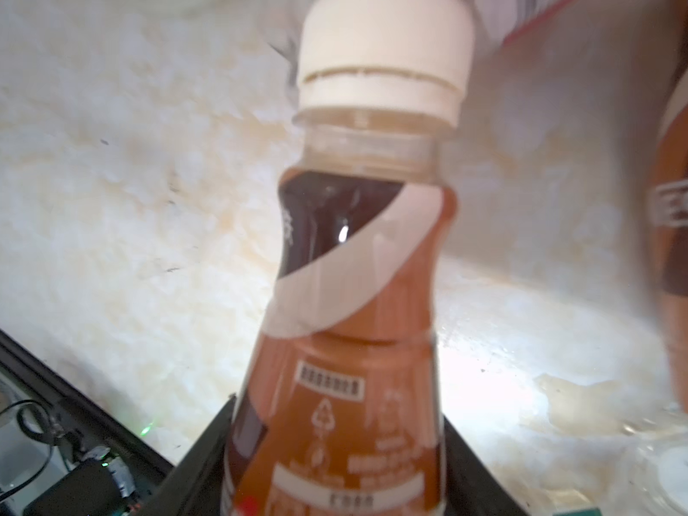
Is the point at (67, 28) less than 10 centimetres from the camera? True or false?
False
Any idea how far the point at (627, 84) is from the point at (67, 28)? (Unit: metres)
0.337 metres
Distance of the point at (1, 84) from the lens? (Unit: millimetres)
235 millimetres
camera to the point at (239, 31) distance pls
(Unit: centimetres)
15.5 centimetres
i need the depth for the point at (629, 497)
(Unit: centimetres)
14.7 centimetres
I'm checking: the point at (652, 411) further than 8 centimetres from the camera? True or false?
True
